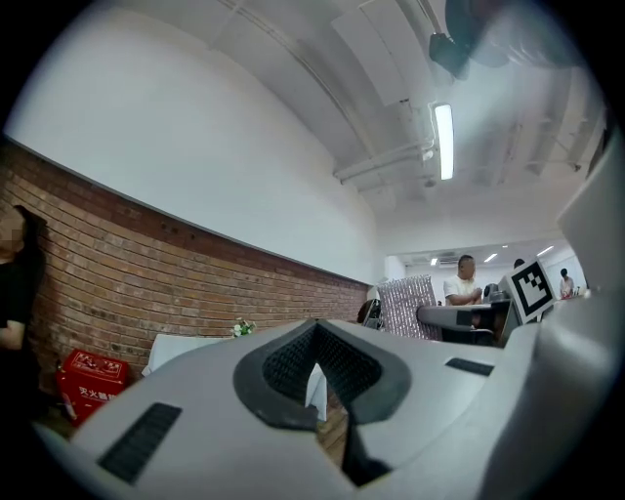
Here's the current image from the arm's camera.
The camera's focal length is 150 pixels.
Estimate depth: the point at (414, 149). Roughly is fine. around 1.3m
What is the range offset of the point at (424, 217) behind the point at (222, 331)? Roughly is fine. around 1.8m
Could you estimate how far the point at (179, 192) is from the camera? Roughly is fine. around 0.6m
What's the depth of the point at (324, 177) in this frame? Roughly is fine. around 1.7m
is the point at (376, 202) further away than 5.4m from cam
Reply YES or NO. NO
